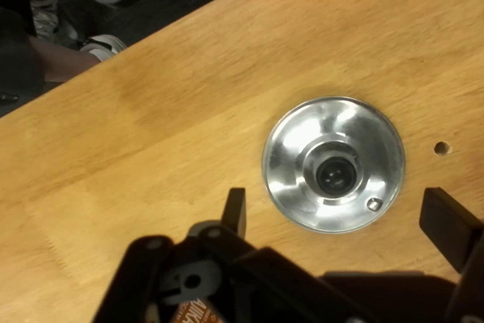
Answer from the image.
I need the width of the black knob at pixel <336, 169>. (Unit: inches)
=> roughly 1.0 in
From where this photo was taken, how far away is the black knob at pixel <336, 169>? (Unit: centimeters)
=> It's 20.3 cm away.
